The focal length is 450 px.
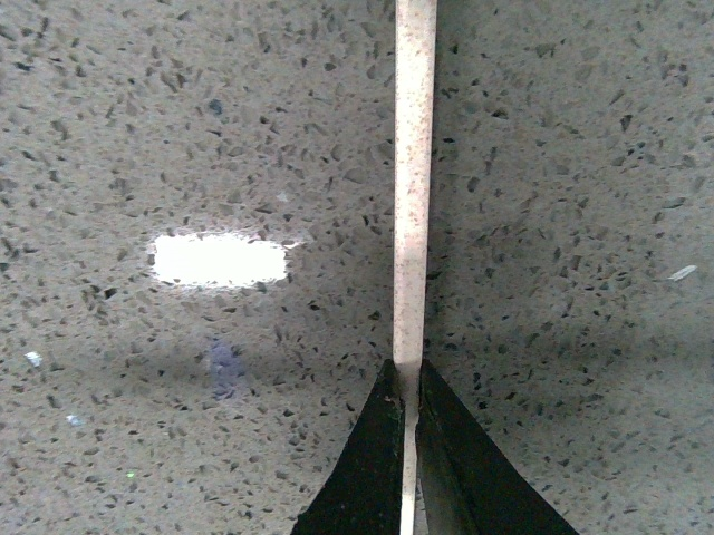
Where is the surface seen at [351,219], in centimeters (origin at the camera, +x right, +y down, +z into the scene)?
(-0.1, -1.2, 9.6)

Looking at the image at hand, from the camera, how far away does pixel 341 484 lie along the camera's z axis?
0.215 feet

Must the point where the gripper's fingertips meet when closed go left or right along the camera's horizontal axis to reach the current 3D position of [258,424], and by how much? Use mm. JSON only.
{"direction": "left", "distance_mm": 33}

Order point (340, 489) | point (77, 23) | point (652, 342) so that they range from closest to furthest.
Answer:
point (340, 489) < point (77, 23) < point (652, 342)

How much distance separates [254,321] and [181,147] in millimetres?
41

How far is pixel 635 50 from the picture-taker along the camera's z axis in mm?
87

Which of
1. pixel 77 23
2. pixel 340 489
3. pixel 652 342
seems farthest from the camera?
pixel 652 342

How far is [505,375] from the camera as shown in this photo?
0.352ft

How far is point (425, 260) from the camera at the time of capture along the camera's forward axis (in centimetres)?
9.4

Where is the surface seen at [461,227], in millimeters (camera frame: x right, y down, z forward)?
(23, -10, 97)

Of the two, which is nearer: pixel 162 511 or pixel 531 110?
pixel 531 110

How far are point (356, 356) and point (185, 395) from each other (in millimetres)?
43

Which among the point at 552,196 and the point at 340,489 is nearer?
the point at 340,489

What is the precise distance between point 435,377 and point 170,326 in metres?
0.061

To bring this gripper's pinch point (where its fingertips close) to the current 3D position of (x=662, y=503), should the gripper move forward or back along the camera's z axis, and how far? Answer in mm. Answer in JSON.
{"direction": "forward", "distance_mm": 19}

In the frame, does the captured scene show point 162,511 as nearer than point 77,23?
No

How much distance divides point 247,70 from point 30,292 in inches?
2.77

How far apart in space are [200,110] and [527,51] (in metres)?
0.066

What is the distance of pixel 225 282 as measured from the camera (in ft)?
0.328

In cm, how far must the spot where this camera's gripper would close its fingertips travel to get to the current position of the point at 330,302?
2.1

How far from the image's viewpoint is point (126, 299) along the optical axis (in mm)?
101

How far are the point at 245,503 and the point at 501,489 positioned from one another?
7.7 cm

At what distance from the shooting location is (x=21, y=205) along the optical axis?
95mm

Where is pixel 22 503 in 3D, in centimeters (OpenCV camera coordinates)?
(-8.8, 6.1, 11.6)

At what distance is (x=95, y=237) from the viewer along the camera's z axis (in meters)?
0.097

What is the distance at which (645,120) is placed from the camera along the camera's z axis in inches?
3.59

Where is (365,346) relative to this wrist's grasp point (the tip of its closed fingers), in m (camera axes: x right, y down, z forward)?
(-0.006, -0.005, 0.004)
